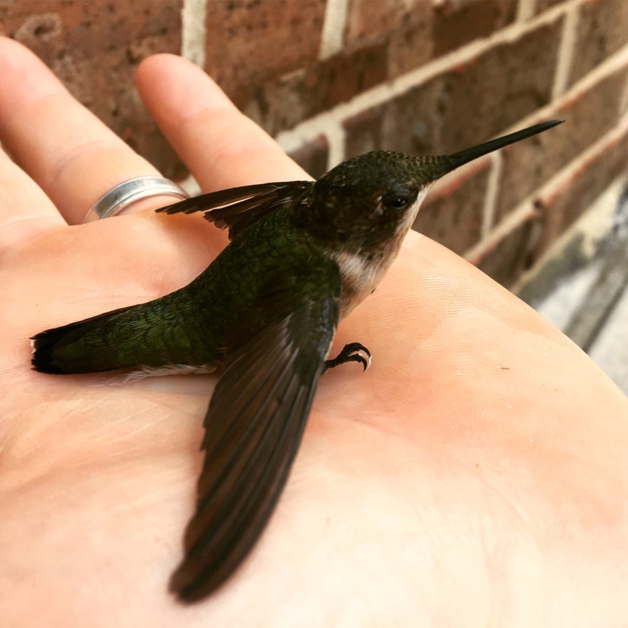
The physical length of the silver ring at <132, 196> comes to roughly 17mm.
The depth of the silver ring at <132, 196> is 198mm.
